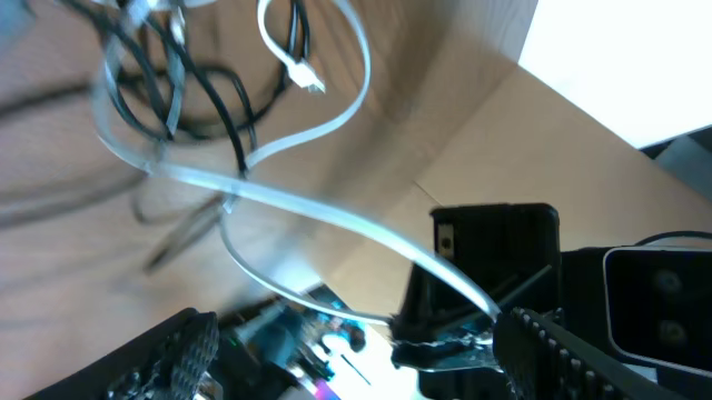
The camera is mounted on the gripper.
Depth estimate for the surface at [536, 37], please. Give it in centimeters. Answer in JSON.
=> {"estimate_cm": 77.3}
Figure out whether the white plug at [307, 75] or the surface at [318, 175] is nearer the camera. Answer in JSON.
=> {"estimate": "white plug at [307, 75]"}
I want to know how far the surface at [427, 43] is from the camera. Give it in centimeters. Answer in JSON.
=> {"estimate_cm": 40.6}
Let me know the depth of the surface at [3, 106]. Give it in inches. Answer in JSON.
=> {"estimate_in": 5.5}
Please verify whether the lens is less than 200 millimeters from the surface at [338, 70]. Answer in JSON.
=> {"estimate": false}
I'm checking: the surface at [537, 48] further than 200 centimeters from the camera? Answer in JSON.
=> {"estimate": false}
